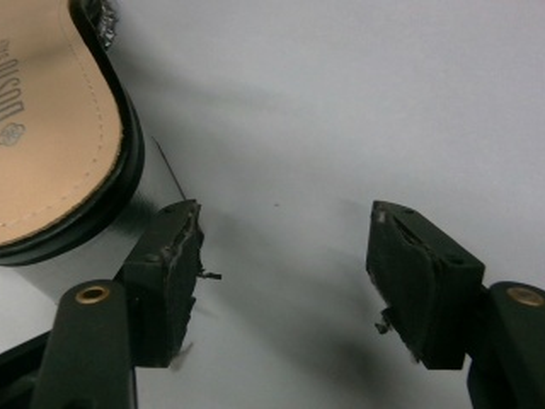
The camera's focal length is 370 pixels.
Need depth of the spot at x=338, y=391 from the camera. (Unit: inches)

4in

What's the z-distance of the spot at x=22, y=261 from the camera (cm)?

8cm

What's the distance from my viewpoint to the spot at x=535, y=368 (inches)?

2in

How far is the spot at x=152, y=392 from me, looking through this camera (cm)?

11cm

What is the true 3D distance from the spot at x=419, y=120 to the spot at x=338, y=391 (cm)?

10cm

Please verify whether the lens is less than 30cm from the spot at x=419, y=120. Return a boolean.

True

